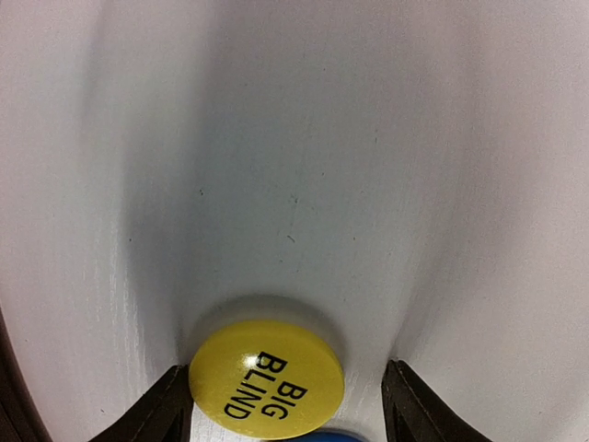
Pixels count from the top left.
Tell me the distance from the viewpoint to the yellow disc at x=267, y=379. Report lengths in cm.
=> About 8.7 cm
Tell me the distance from the viewpoint to the surface at x=321, y=24. Report lengths in cm.
=> About 7.0 cm
Tell me the distance from the viewpoint to the surface at x=30, y=169. Report lengths in cm.
=> About 7.8 cm
Tell me the distance from the viewpoint to the surface at x=63, y=137. Report lengths in cm.
=> About 7.6 cm
Tell me the distance from the viewpoint to the surface at x=259, y=36. Report lengths in cm.
=> About 7.1 cm
Tell me the distance from the viewpoint to the surface at x=295, y=419. Report lengths in cm.
=> About 9.2 cm
Camera distance of the surface at x=477, y=110 (cm)?
=> About 7.4 cm
Quick one: depth of the surface at x=351, y=168 (cm)?
=> About 7.8 cm
